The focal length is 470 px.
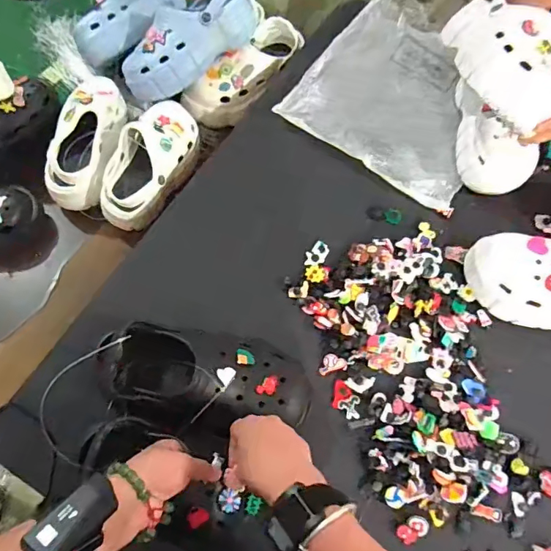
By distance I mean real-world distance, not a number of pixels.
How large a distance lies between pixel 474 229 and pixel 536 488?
0.371m

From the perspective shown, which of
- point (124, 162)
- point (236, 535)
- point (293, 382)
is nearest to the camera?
point (236, 535)

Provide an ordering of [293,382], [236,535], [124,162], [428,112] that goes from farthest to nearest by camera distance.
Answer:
[428,112]
[124,162]
[293,382]
[236,535]

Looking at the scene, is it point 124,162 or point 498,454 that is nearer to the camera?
point 498,454

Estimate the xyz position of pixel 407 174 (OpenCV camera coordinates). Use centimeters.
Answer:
(20.4, -15.9, 77.7)

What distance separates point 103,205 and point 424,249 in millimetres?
502

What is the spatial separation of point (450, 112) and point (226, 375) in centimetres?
62.4

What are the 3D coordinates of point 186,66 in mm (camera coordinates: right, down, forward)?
(-156, -357, 800)

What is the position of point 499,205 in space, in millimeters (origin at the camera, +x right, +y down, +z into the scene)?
(350, -108, 794)

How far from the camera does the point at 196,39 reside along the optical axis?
0.792 m

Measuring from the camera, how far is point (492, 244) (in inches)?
27.00

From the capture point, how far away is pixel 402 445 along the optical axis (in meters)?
0.600

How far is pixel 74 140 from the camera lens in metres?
0.744

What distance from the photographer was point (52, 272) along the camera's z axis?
2.444 feet

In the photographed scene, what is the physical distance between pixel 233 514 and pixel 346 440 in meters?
0.189

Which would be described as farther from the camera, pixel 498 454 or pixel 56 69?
pixel 56 69

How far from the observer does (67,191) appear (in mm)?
740

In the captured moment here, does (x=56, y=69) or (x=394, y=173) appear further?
(x=56, y=69)

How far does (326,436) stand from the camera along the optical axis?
2.006ft

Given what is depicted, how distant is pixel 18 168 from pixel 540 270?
2.743 feet

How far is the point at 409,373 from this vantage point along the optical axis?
661 millimetres

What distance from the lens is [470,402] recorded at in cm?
64.8

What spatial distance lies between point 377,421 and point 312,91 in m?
0.532
